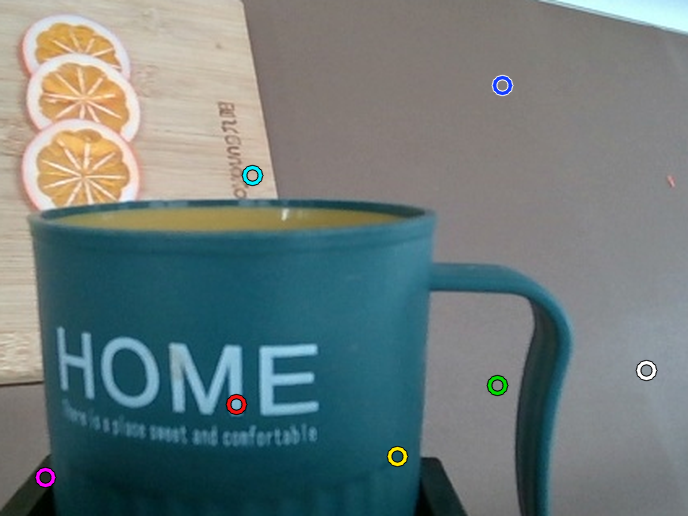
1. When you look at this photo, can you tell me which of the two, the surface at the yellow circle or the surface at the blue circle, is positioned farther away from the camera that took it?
the surface at the blue circle
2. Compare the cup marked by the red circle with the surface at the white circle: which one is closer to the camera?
the cup marked by the red circle
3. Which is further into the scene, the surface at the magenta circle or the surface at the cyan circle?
the surface at the cyan circle
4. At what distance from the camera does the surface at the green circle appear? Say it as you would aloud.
forty-one centimetres
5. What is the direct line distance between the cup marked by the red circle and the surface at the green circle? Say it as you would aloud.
thirty-four centimetres
